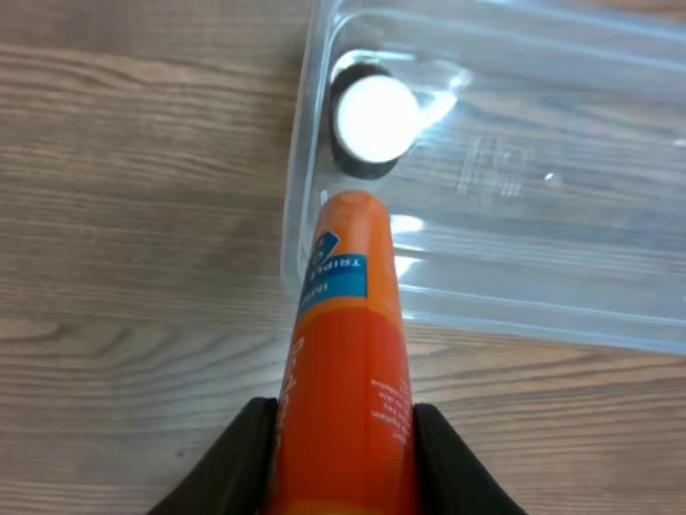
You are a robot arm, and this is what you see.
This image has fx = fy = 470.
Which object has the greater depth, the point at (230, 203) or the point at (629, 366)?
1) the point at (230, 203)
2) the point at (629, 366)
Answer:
2) the point at (629, 366)
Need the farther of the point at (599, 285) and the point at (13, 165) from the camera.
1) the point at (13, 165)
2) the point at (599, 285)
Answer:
2) the point at (599, 285)
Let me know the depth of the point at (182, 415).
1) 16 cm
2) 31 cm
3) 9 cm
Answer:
2) 31 cm
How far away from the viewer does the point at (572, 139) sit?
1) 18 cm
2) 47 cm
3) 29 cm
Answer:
3) 29 cm
